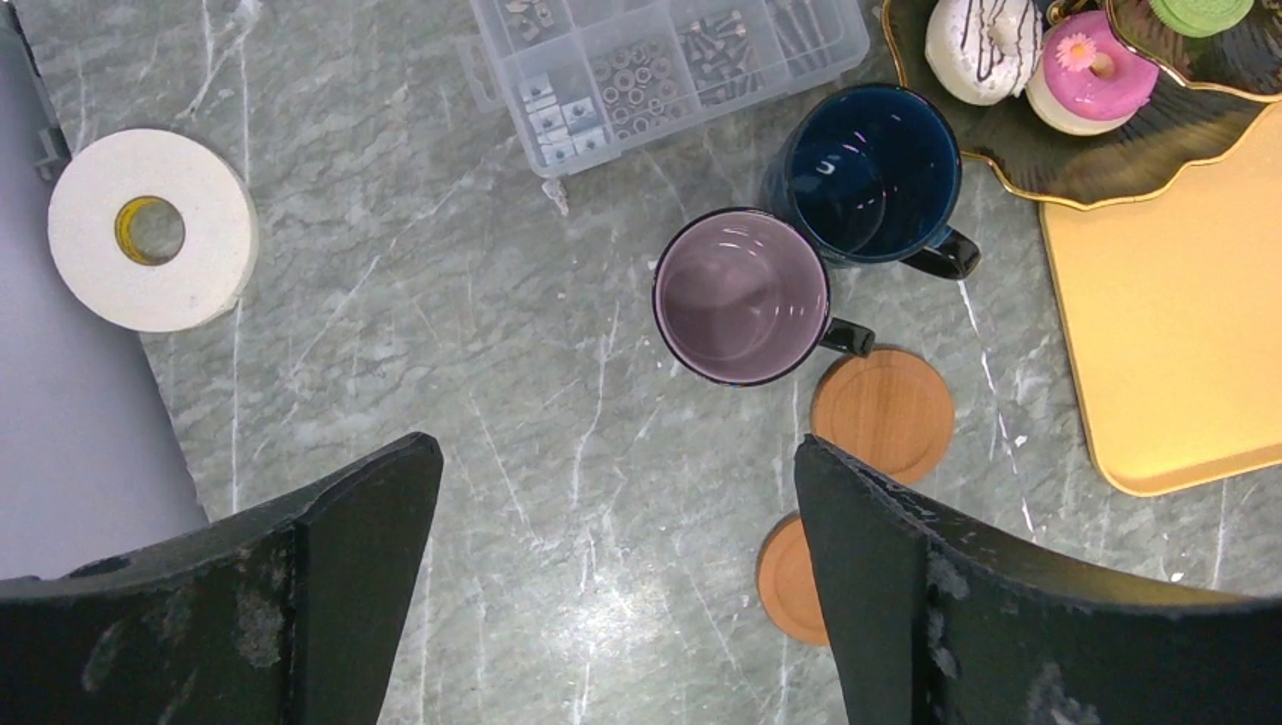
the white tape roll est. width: 12.3 centimeters
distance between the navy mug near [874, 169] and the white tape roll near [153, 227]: 44.2 centimeters
